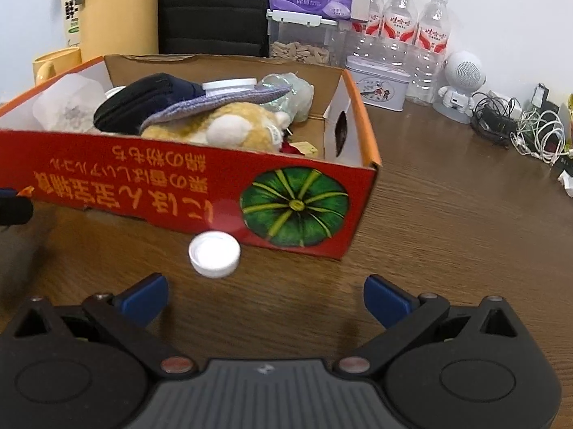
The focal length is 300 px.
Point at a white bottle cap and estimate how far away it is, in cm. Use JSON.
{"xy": [214, 254], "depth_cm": 17.3}
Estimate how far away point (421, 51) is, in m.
0.43
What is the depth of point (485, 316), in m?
0.07
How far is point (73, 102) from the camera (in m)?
0.21
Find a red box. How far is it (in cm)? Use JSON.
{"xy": [169, 192], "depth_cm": 17.2}
